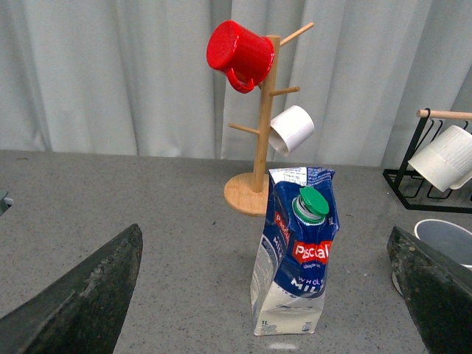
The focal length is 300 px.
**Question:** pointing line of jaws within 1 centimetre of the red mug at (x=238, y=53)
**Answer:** no

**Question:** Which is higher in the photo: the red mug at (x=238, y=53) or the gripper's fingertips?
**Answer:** the red mug at (x=238, y=53)

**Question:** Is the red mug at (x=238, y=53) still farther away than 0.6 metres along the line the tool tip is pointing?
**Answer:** no

